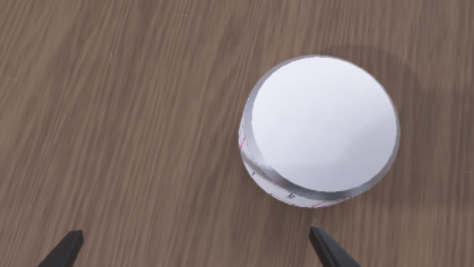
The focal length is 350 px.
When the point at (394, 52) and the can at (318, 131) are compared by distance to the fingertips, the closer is the can at (318, 131).
